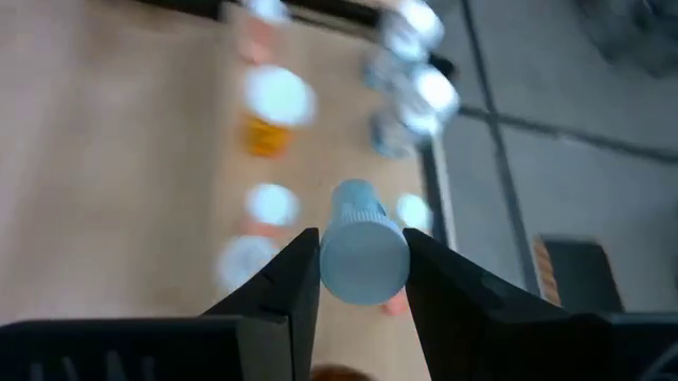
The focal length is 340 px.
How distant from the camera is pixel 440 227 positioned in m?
0.36

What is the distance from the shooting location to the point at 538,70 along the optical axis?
6.689ft

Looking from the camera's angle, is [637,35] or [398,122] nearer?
[398,122]

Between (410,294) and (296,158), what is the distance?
0.22 metres

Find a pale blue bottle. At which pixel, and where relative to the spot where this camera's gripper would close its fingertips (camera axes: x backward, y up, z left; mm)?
(363, 257), offset (14, -1, 4)

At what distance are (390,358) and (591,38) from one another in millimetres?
3037

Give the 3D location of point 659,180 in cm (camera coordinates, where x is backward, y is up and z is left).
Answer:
(-207.9, 4.5, -194.8)

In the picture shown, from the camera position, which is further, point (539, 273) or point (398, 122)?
point (539, 273)

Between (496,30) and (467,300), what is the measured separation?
7.776ft

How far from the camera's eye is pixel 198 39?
362mm

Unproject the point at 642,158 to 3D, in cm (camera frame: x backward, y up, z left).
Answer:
(-210.2, 18.3, -186.7)

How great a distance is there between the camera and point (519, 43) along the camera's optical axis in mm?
2072

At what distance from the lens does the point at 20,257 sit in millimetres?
247

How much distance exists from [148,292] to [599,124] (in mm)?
2532

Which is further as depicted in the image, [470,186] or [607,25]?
[607,25]

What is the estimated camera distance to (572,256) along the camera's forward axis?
1568 mm

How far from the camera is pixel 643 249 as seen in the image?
1.78 metres

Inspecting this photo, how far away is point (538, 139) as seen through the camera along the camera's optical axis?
179.7cm
